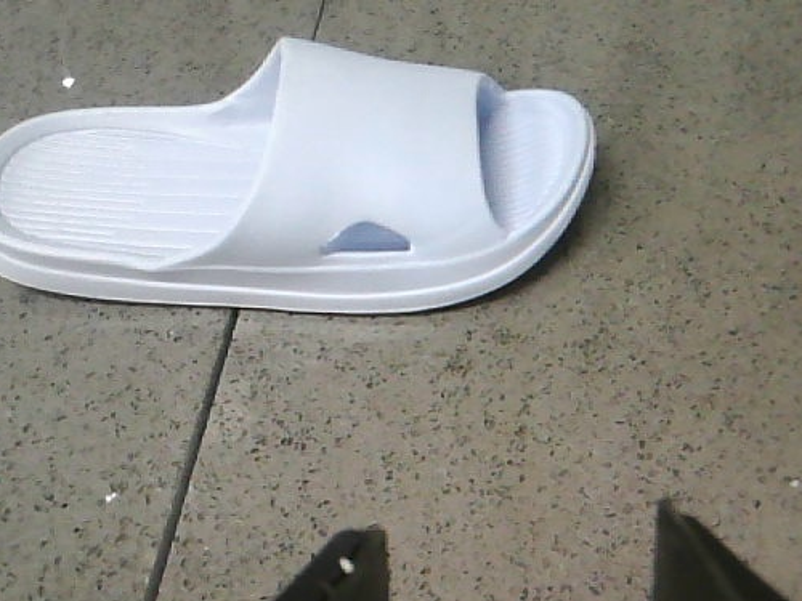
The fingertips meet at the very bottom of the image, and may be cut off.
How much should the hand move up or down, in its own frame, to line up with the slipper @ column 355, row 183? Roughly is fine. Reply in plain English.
For the arm to point straight at the slipper @ column 355, row 183, its up/down shift in the gripper's own frame is 0.03 m up.
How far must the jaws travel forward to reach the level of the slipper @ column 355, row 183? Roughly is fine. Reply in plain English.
The remaining forward travel before the fingers are even with the slipper @ column 355, row 183 is 0.18 m.
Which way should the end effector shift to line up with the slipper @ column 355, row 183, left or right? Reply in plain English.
The slipper @ column 355, row 183 is positioned to the gripper's left.
